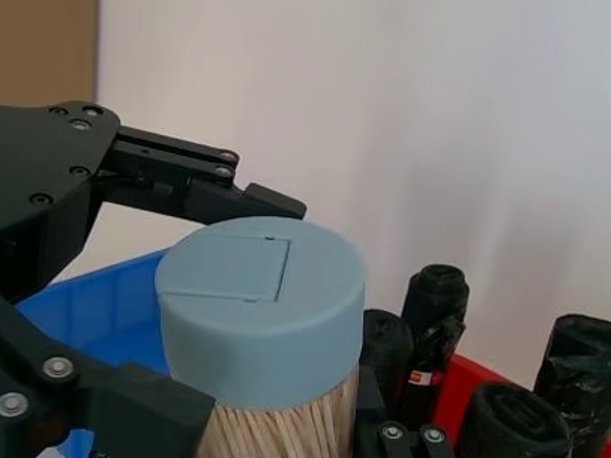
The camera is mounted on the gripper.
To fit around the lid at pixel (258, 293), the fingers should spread 0.044 m.
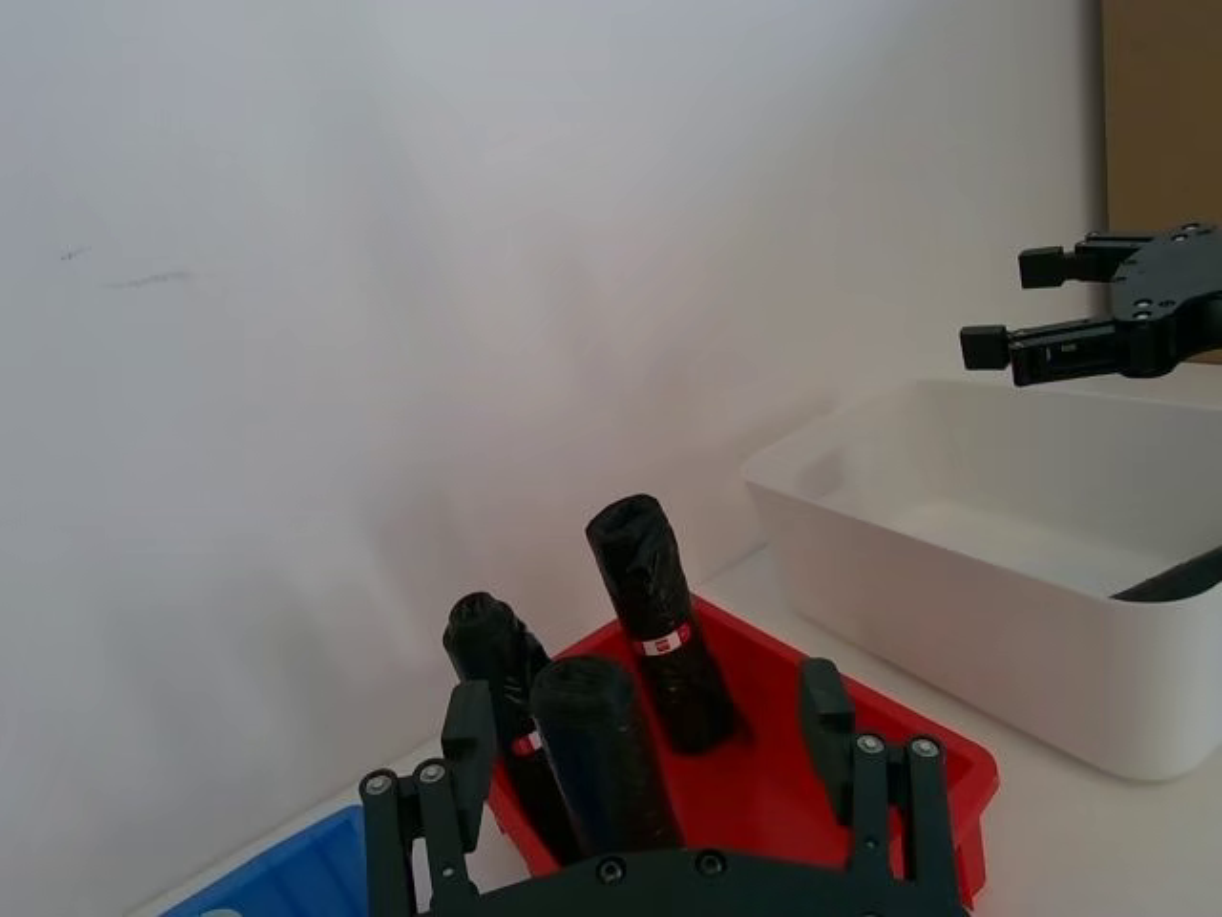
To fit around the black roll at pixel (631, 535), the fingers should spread 0.037 m.
